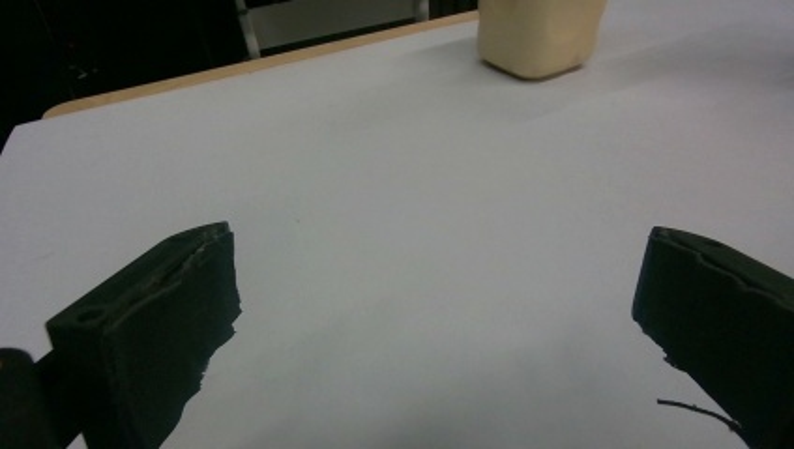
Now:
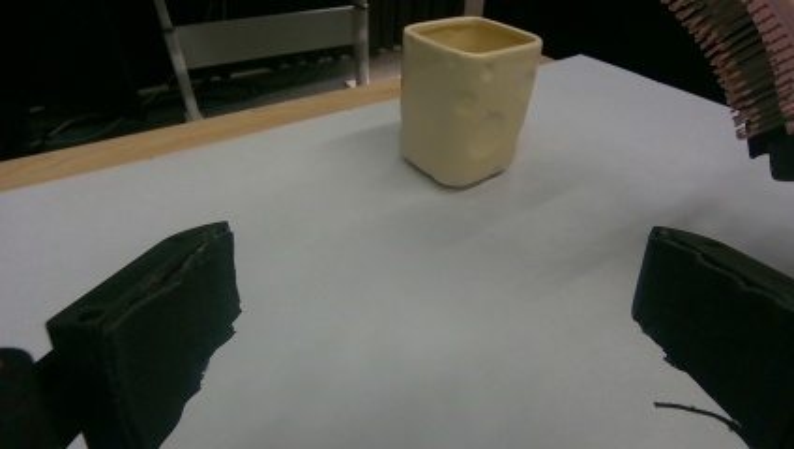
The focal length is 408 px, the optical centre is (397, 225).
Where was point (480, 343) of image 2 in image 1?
[568, 185]
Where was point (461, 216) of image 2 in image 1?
[541, 100]
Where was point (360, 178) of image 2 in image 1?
[440, 78]
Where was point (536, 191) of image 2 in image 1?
[618, 80]
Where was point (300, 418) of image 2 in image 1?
[403, 232]
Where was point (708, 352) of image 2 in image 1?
on the gripper
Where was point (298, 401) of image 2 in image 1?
[400, 221]
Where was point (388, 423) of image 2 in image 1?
[484, 236]
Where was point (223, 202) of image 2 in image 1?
[317, 99]
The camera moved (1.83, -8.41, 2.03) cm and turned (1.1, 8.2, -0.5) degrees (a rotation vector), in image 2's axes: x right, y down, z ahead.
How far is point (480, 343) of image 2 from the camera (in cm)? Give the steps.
Match in image 1: (568, 185)
Lens distortion: small
Corrected for the turn = (568, 185) rotated by (-1.1, -8.2, 0.5) degrees = (503, 196)
Parallax in y = 196 - 343 = -147 px
Pixels from centre = 196 - 225 = -29 px
Depth = (focal length * move down - pixels from centre * move ahead) / parallax = (408 * (-8.41) - (-29) * 2.03) / (-147) = (-3431.28 - (-58.87)) / (-147) = -3372.41 / (-147) = 22.9 cm
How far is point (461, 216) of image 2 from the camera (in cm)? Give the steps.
Match in image 1: (541, 100)
Lens distortion: small
Corrected for the turn = (541, 100) rotated by (-1.1, -8.2, 0.5) degrees = (478, 114)
Parallax in y = 114 - 216 = -102 px
Pixels from centre = 114 - 225 = -111 px
Depth = (focal length * move down - pixels from centre * move ahead) / parallax = (408 * (-8.41) - (-111) * 2.03) / (-102) = (-3431.28 - (-225.33)) / (-102) = -3205.95 / (-102) = 31.4 cm
